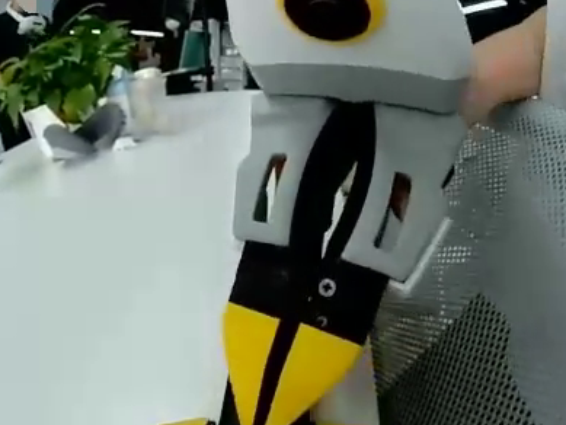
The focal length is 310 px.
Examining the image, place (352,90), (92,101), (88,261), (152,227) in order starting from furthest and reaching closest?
(92,101), (152,227), (88,261), (352,90)

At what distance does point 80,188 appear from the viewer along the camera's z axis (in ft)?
1.16

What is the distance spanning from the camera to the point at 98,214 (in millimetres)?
285

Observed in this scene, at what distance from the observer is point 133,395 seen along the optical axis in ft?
0.39

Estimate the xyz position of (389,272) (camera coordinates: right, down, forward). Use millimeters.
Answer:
(32, 17, 88)

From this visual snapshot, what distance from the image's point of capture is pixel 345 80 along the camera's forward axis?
9.7 cm

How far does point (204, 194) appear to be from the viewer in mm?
321

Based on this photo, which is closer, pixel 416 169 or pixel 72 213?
pixel 416 169

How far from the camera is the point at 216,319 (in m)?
0.17

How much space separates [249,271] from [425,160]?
70mm

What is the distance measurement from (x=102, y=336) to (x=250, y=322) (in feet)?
0.38

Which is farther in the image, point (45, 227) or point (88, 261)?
point (45, 227)

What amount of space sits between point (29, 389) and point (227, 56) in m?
5.89

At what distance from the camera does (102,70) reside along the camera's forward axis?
50.1 centimetres

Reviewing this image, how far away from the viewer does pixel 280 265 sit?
9.9 centimetres

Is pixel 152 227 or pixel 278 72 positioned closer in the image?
pixel 278 72

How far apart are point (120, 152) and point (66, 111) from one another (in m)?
0.17

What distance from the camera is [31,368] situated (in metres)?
0.12

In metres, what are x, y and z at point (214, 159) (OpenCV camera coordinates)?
(-0.095, -0.077, 0.426)

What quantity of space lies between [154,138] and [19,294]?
441mm

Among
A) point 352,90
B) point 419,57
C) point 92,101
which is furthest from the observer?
point 92,101

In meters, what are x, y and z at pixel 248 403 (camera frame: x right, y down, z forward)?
(-0.012, 0.065, 0.091)

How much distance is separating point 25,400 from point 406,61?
227mm
